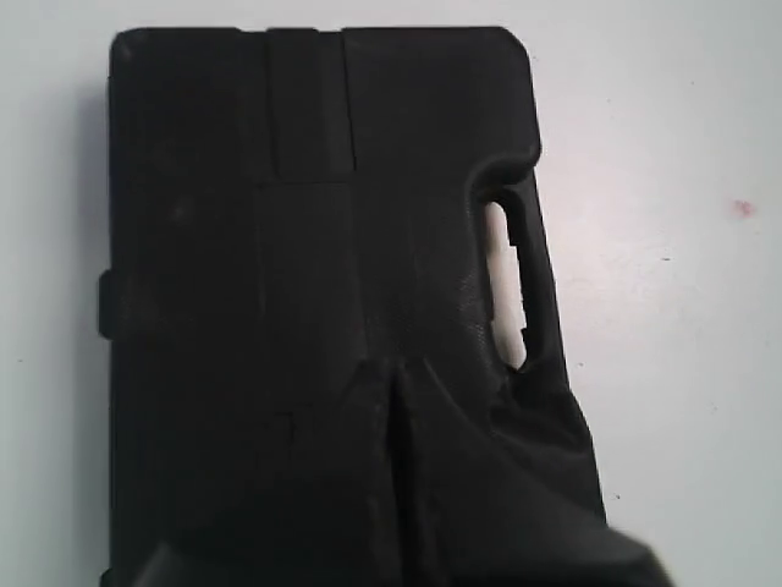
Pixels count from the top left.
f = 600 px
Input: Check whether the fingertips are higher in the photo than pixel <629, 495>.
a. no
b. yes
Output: b
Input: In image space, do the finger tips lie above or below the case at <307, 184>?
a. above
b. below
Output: b
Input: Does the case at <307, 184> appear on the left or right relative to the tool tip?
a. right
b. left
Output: b
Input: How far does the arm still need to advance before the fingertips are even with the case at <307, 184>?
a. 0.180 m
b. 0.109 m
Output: a
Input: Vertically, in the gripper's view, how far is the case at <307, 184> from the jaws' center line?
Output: Up 0.008 m
